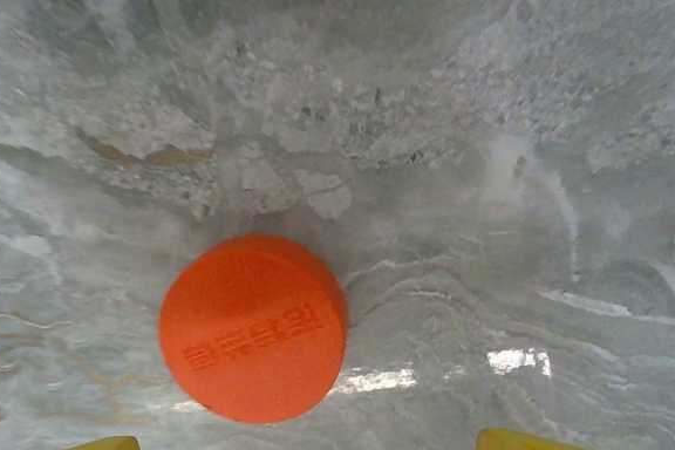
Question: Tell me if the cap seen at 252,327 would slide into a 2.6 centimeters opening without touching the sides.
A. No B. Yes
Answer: A. No

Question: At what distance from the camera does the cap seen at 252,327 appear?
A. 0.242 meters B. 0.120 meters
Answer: B. 0.120 meters

